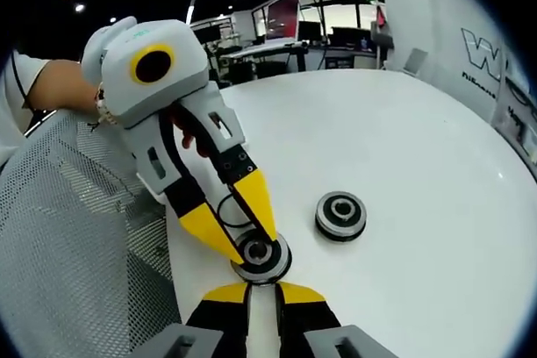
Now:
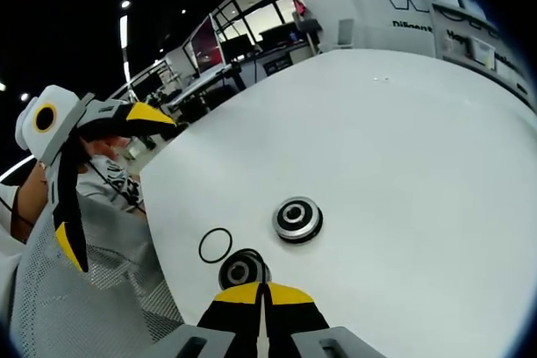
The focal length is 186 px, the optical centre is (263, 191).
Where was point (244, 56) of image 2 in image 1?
[309, 42]
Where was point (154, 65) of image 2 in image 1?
[218, 18]
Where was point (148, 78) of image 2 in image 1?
[208, 28]
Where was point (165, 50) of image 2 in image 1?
[234, 8]
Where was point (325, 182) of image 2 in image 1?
[372, 190]
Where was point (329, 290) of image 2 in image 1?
[349, 300]
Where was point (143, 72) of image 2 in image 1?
[205, 21]
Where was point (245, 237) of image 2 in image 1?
[276, 213]
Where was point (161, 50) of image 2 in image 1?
[230, 7]
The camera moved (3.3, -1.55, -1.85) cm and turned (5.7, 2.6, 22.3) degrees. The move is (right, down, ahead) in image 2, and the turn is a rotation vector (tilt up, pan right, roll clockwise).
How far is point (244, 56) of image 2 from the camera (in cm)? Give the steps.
Same point in image 1: (309, 42)
Lens distortion: too large to triangulate
Depth by eye ≈ 225.8 cm
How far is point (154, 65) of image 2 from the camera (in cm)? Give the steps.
Same point in image 1: (218, 18)
Lens distortion: too large to triangulate
Depth by eye ≈ 377.1 cm
